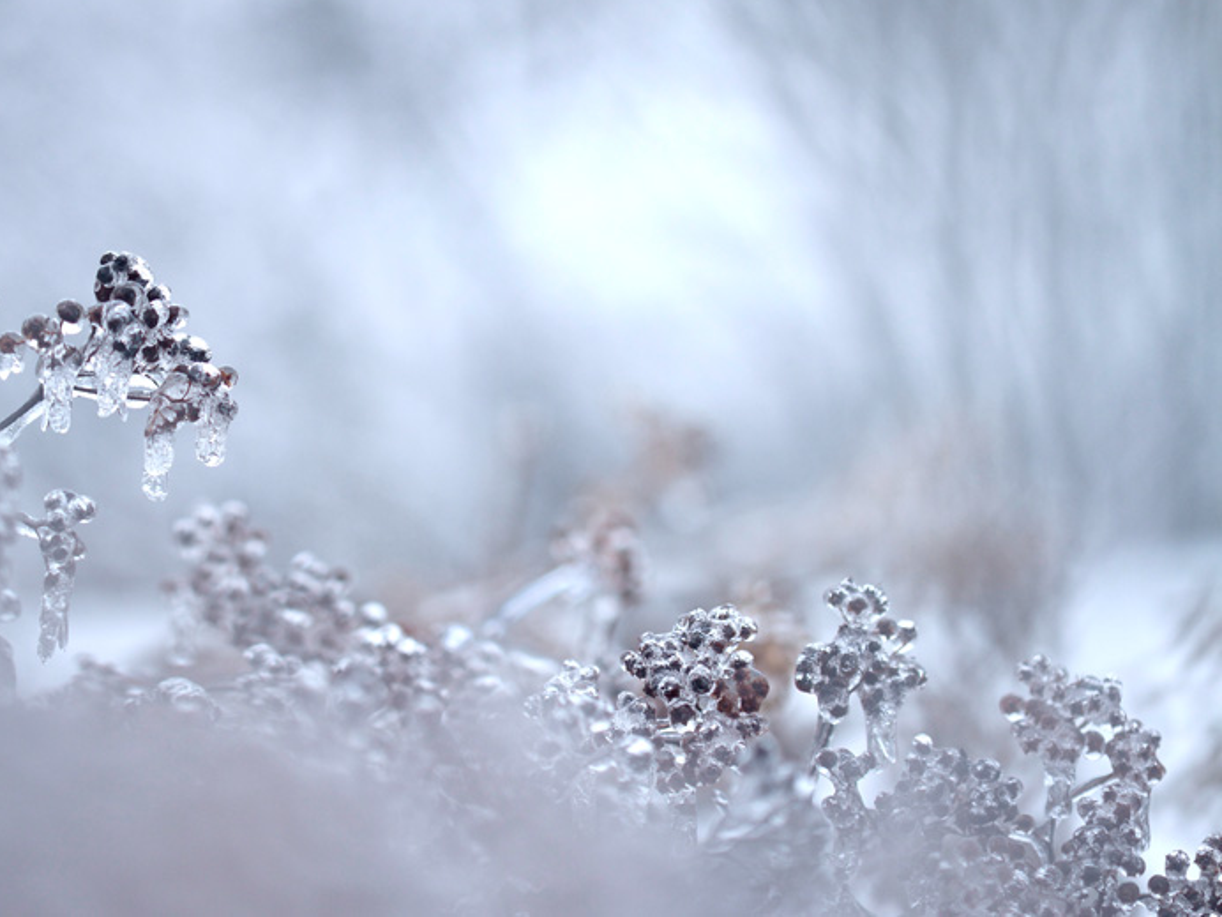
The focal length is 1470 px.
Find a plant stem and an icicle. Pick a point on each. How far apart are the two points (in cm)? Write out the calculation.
Plant stem: pixel (37, 405), depth ≈ 30.8 cm
Icicle: pixel (55, 612), depth ≈ 30.2 cm
Gap across the image ≈ 4.3 cm
Depth gap = 30.8 - 30.2 = 0.6 cm
Total distance = √(gap across the image² + depth gap²) = √(4.3² + 0.6²) = 4.3 cm
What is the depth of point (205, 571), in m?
0.358
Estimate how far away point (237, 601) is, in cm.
35.4
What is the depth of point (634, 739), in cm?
28.3
